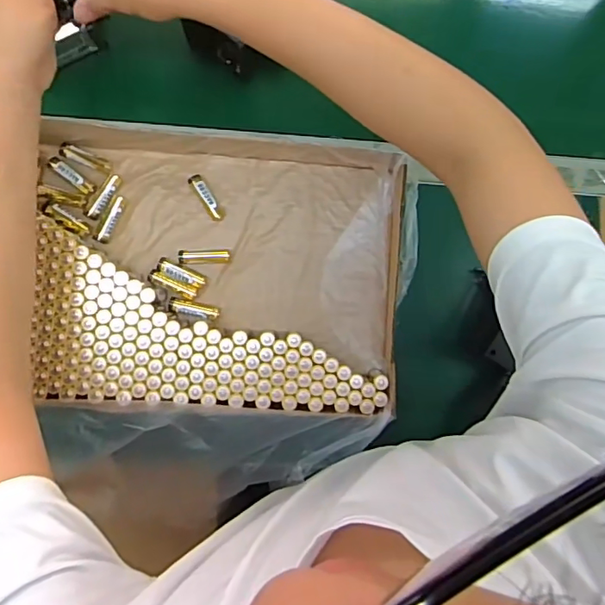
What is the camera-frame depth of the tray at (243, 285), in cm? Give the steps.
Edge pixels: (38, 266), (399, 266)
Actual span parallel to the image plane ≈ 35.0 cm
Span in pixels = 399 - 38 = 361 px
Focal length ≈ 510 px
Distance = focal length · actual span / span in pixels = 510 · 35.0 / 361 = 49.4 cm
